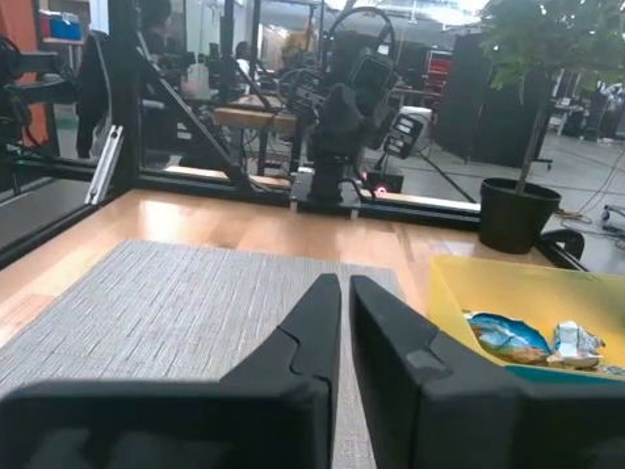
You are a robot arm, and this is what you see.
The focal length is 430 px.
Question: Tell me which of the spot at 458,364 and the spot at 573,209 is more distant from the lens.
Answer: The spot at 573,209.

Question: Tell me which of the spot at 99,57 and the spot at 596,326 is more distant from the lens.
Answer: The spot at 99,57.

Question: Tell me which of the spot at 517,42 and the spot at 613,109 is more distant from the lens.
Answer: The spot at 613,109.

Question: how far is it the spot at 596,326 to the spot at 458,364
Don't use digits.
Answer: Fifty-one centimetres.

Question: Let me know whether the spot at 163,107 is farther from the camera than 40 centimetres. Return a boolean.
Answer: True

